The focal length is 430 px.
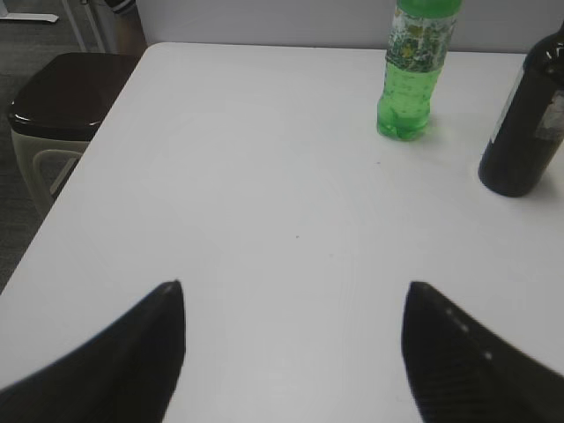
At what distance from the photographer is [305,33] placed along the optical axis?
0.59 meters

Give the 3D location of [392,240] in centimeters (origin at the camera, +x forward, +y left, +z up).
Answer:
(38.1, -9.7, -3.8)

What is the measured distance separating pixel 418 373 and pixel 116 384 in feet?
0.23

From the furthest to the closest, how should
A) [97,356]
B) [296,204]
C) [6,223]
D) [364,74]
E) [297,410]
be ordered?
[6,223], [364,74], [296,204], [297,410], [97,356]

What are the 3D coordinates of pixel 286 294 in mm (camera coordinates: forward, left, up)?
(349, -4, -79)

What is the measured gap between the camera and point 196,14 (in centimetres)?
58.3

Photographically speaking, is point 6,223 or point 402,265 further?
point 6,223

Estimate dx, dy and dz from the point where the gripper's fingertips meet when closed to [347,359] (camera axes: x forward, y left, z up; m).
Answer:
(0.193, -0.045, -0.086)

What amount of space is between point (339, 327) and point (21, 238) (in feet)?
3.91

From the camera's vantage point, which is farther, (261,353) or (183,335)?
(261,353)

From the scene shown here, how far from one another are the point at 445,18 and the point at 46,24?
2224 mm

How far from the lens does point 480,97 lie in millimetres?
512

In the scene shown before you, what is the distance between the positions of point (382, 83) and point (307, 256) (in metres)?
0.27

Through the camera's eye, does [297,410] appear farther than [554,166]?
No

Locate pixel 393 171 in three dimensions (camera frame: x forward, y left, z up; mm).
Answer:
(436, -112, 26)

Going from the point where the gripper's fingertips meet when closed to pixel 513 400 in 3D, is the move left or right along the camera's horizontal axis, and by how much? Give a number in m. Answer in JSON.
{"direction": "right", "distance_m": 0.033}

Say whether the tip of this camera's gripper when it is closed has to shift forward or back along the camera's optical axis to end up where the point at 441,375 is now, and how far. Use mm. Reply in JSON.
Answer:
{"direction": "back", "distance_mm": 26}

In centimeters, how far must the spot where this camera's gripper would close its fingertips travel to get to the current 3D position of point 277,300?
23.1

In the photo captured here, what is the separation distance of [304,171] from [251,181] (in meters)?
0.06

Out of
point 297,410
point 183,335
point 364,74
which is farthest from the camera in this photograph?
point 364,74

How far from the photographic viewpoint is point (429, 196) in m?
0.41

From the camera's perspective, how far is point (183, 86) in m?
0.54

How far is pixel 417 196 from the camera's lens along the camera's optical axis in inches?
16.32

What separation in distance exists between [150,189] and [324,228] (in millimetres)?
176

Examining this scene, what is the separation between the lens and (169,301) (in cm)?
10.5

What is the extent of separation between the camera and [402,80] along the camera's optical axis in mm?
408

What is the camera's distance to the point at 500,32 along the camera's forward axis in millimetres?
558
